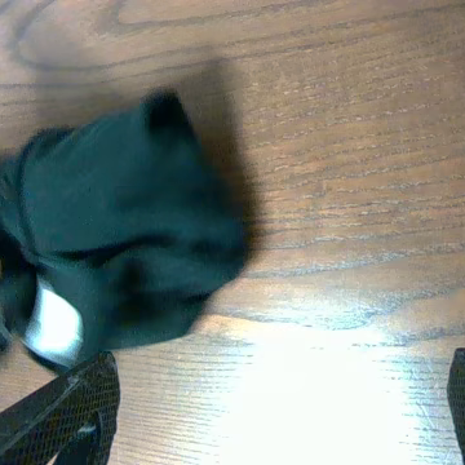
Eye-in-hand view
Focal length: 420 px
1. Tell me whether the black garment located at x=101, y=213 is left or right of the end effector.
The answer is left.
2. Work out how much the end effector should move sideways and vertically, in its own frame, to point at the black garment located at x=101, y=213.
You'd move 11.5 cm to the left and 2.9 cm down.
